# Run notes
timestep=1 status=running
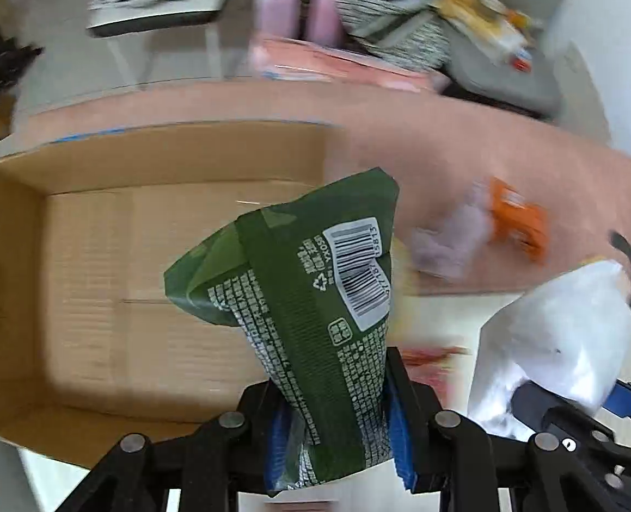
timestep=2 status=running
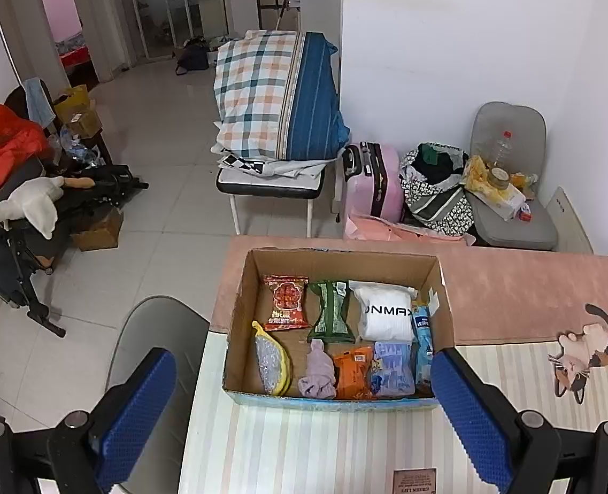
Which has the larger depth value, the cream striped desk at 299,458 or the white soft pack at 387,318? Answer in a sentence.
From the camera's viewpoint, the farther of the cream striped desk at 299,458 and the white soft pack at 387,318 is the white soft pack.
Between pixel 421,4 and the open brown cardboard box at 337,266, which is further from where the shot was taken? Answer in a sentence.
In terms of distance to the camera, between the open brown cardboard box at 337,266 and pixel 421,4 the larger belongs to pixel 421,4.
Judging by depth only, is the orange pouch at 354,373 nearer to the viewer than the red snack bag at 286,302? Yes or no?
Yes.
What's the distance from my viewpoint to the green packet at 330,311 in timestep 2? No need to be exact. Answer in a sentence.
The depth of the green packet at 330,311 in timestep 2 is 54 centimetres.
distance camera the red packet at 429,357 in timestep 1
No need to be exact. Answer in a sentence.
The red packet at 429,357 in timestep 1 has a depth from the camera of 31 centimetres.
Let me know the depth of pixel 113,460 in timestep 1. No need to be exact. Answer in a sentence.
The estimated depth of pixel 113,460 in timestep 1 from the camera is 6 centimetres.
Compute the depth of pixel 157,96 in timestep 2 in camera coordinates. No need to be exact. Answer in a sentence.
The camera sees pixel 157,96 in timestep 2 at a depth of 281 centimetres.
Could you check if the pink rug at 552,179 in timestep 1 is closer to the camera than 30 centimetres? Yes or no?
No.
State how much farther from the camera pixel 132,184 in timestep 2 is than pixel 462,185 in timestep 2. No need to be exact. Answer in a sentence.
Along the optical axis, pixel 132,184 in timestep 2 lies beyond pixel 462,185 in timestep 2 by 56 centimetres.
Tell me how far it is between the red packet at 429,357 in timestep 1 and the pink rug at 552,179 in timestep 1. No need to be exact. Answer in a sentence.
The estimated distance from the pink rug at 552,179 in timestep 1 to the red packet at 429,357 in timestep 1 is 32 centimetres.
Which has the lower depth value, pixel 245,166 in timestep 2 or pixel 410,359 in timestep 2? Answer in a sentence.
Of the two, pixel 245,166 in timestep 2 and pixel 410,359 in timestep 2, the one nearest the camera is pixel 410,359 in timestep 2.
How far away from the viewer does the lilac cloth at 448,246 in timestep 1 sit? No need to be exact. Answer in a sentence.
The lilac cloth at 448,246 in timestep 1 lies at roughly 34 centimetres from the camera.
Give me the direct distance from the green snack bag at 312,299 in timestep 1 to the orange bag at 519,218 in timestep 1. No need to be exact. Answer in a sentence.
The straight-line distance between the green snack bag at 312,299 in timestep 1 and the orange bag at 519,218 in timestep 1 is 35 centimetres.
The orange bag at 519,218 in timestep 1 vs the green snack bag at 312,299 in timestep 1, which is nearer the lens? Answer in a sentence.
Of the orange bag at 519,218 in timestep 1 and the green snack bag at 312,299 in timestep 1, the lower depth value goes to the green snack bag.
